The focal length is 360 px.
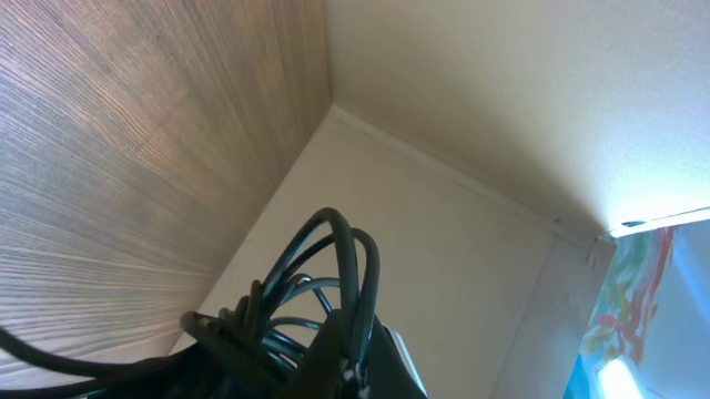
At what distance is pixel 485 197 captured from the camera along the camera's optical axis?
89.2 centimetres

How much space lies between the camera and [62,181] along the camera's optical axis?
0.325m

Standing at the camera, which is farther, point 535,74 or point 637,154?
point 637,154

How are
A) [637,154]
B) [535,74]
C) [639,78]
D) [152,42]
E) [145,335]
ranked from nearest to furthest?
[152,42], [639,78], [535,74], [637,154], [145,335]

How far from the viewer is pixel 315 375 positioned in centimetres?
6.1

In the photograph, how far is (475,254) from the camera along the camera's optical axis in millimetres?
860

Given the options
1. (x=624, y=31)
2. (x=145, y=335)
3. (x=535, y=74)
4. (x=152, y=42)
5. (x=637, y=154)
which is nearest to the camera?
(x=152, y=42)

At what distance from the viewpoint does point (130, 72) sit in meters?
0.331

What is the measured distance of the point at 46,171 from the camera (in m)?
0.305

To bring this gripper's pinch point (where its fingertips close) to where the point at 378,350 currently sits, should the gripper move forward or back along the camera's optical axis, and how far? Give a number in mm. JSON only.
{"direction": "back", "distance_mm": 26}

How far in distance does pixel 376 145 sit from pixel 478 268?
39.0 cm

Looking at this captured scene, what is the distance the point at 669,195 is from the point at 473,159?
362mm

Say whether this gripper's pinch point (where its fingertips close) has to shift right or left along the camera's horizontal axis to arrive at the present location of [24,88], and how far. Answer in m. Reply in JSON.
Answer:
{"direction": "left", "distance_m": 0.239}

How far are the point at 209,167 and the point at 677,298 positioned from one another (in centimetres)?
317.2

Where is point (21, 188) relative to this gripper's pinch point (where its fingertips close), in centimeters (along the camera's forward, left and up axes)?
(19.8, 27.4, 4.3)

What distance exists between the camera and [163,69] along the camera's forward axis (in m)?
0.365

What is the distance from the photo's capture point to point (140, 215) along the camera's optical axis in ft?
1.479

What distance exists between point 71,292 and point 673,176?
87.9cm

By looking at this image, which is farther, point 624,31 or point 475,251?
point 475,251

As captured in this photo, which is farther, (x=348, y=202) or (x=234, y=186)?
(x=348, y=202)

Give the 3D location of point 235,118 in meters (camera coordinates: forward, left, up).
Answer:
(0.538, 0.180, 0.124)

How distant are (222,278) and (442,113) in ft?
2.009

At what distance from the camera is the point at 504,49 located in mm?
523

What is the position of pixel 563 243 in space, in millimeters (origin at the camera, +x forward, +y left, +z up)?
(868, -504, -103)

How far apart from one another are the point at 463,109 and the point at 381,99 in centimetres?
19.4

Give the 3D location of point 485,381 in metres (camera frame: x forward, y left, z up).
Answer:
(0.795, -0.289, -0.404)

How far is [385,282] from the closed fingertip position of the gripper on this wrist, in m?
0.765
